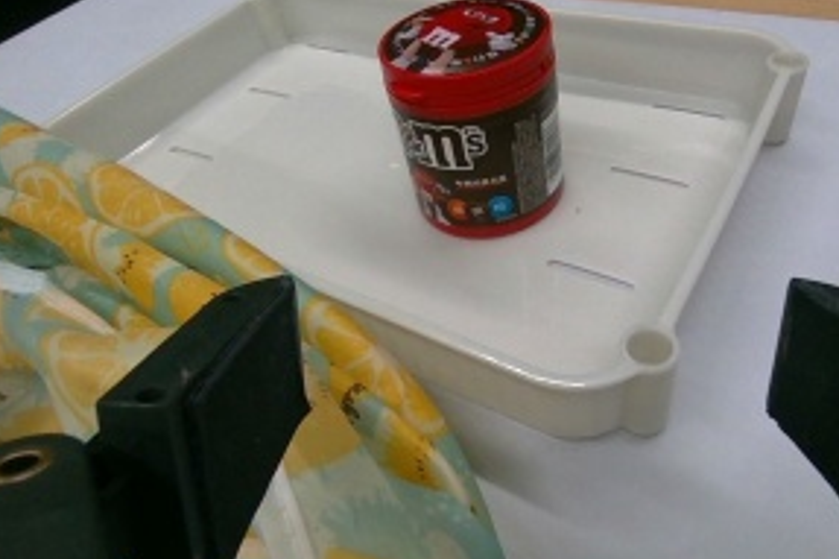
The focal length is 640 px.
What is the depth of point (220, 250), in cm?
19.0
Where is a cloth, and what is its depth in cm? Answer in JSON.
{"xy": [39, 247], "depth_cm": 21.4}
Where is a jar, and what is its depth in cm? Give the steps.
Location: (475, 115)
Endpoints: (398, 123), (555, 111)
Span in pixels = sqrt((555 - 398)**2 + (123 - 111)**2) = 157 px
Actual span ~ 5.9 cm
Depth = focal length * actual span / span in pixels = 640 * 5.9 / 157 = 24.1 cm
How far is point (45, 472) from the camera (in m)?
0.06
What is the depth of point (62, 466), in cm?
6.1
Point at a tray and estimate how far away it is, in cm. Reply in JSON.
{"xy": [679, 100], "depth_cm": 31.0}
